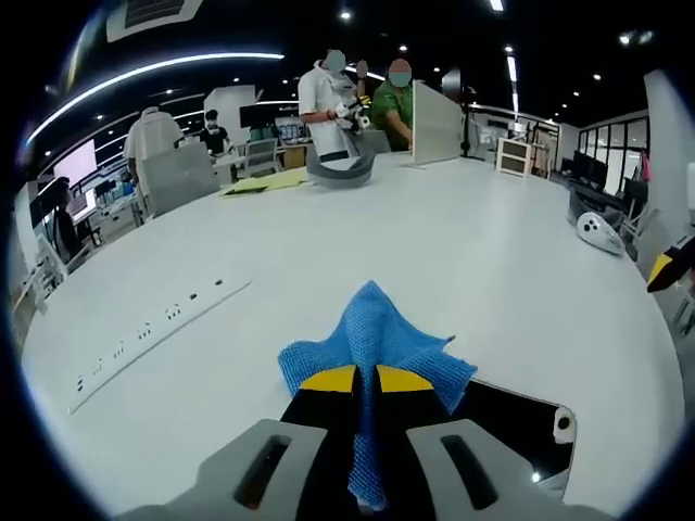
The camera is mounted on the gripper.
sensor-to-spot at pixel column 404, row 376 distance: 0.094 m
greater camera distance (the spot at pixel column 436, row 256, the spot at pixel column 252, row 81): the spot at pixel column 252, row 81
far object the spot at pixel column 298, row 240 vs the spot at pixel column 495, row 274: the spot at pixel column 298, row 240
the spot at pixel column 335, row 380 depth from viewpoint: 0.089 m
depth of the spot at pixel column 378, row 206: 0.400 m
